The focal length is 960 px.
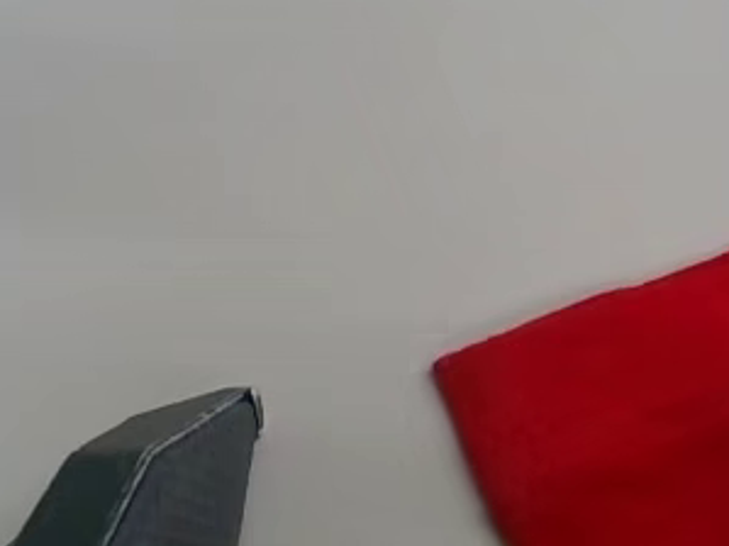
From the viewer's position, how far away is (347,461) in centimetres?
10.0

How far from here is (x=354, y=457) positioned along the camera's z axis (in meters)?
0.10

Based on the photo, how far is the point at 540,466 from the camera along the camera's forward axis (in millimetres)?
97

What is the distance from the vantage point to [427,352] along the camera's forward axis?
10.6cm

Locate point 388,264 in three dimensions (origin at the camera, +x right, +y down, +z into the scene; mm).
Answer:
(3, -1, 112)

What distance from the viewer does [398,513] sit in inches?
3.83

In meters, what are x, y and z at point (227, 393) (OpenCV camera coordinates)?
(-0.013, 0.012, 0.096)

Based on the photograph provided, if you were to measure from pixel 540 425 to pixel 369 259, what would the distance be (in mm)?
28

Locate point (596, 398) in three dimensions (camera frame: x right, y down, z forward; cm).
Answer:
(2.5, 1.4, 10.2)

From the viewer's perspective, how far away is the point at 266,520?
97 mm

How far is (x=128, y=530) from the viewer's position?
68 mm

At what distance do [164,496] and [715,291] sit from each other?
0.07 metres

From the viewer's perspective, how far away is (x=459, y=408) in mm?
103

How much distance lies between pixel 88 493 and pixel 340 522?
3.3 cm

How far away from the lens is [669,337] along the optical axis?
0.11 m
